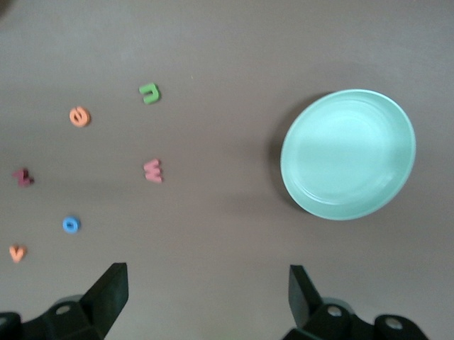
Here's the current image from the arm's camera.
1. The blue plate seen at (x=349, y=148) relative to the end effector axis, up/down, as seen from the wrist camera? (in cm) Use signs: + is down.
-6.4
2. Which way must you shift to be aligned with the blue plate: left or right?
right
3. how far ahead of the gripper tips is the blue plate along its axis
(in cm)
26.4
